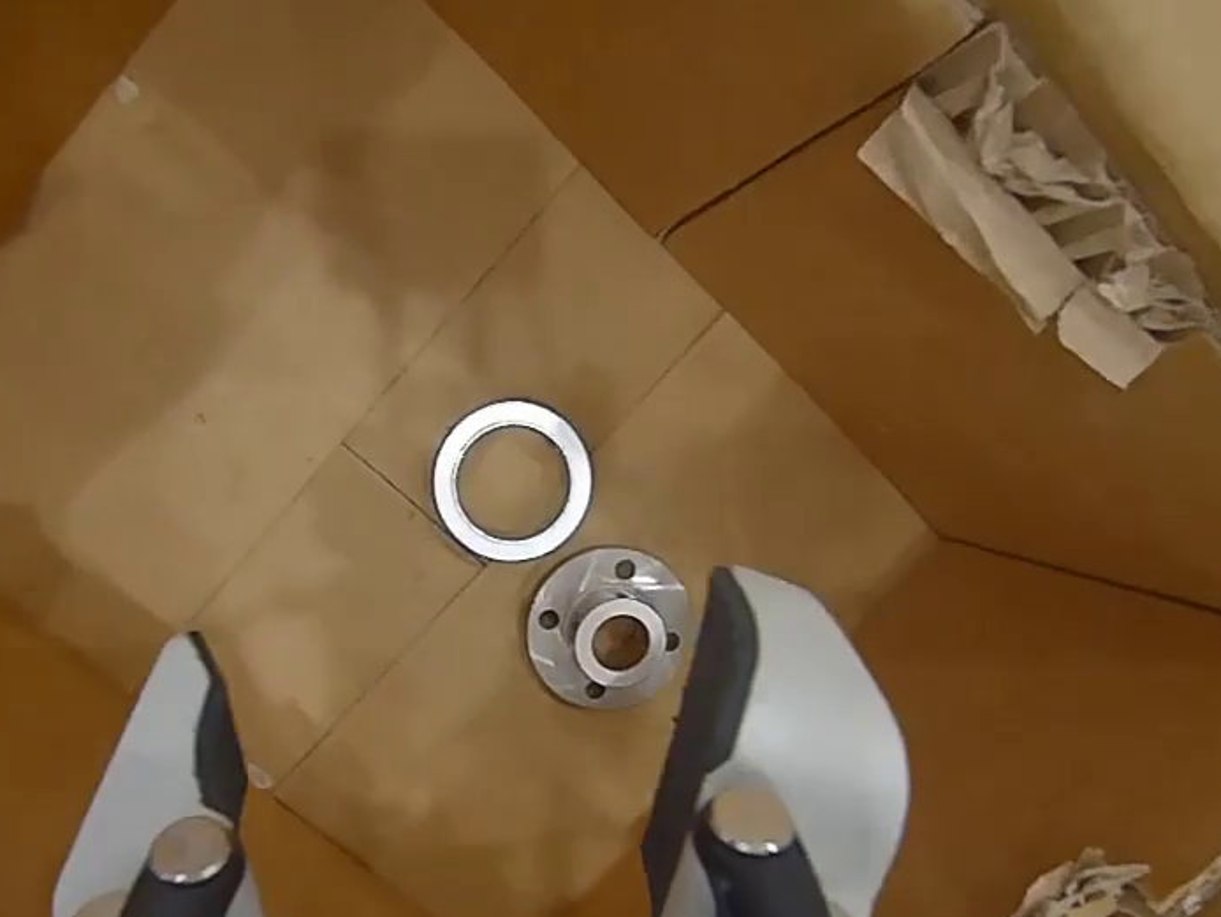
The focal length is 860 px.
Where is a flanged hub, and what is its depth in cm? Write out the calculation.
Location: (611, 630)
Endpoints: (585, 708), (627, 548)
Size in the image = √((627 − 585)² + (708 − 548)²) = 165 px
Actual size ≈ 5.5 cm
Depth = focal length × actual size ÷ size in the image = 860 × 5.5 ÷ 165 = 28.7 cm
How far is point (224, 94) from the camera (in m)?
0.24
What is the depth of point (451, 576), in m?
0.28
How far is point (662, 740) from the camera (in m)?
0.30
